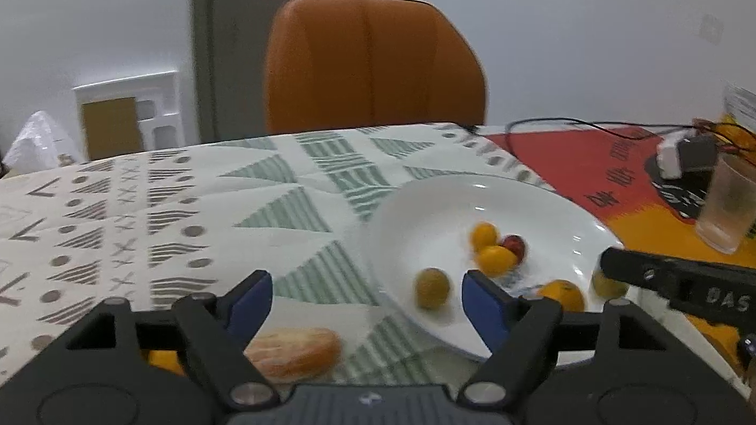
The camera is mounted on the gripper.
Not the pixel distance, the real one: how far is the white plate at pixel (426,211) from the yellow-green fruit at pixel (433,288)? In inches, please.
3.5 inches
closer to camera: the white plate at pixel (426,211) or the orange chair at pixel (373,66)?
the white plate
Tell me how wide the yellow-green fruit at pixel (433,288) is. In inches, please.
1.0 inches
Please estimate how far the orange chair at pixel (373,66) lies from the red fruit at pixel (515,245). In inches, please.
22.6 inches
